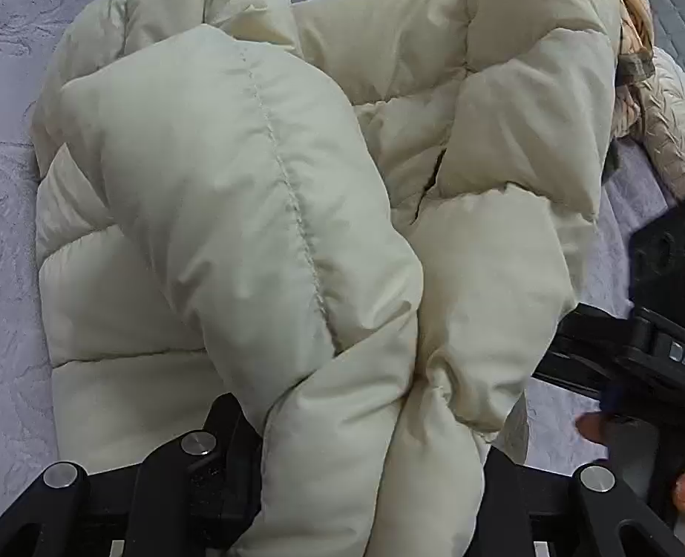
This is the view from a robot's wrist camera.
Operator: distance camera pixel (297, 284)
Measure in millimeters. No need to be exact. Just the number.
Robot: 78
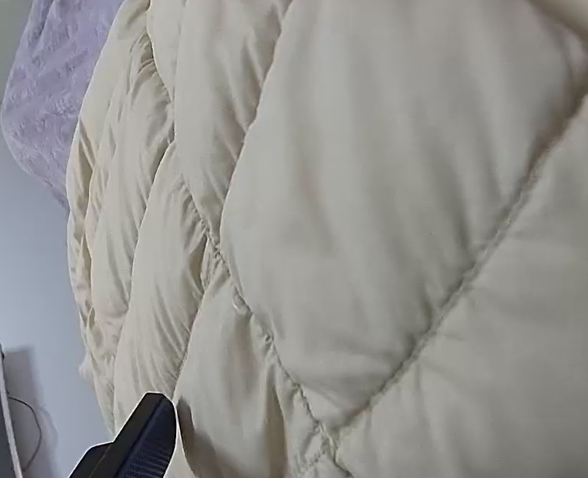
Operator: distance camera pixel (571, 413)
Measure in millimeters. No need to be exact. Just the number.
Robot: 51
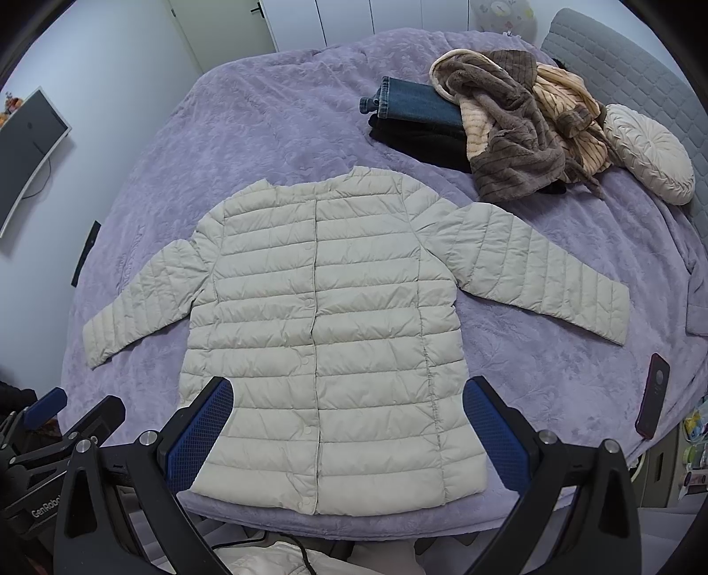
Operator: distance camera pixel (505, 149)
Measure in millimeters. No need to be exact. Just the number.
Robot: 324
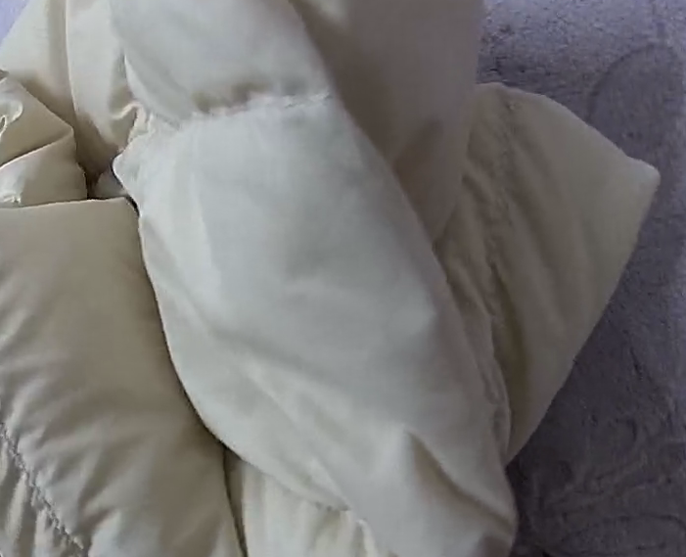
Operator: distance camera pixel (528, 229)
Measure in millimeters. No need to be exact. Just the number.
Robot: 87
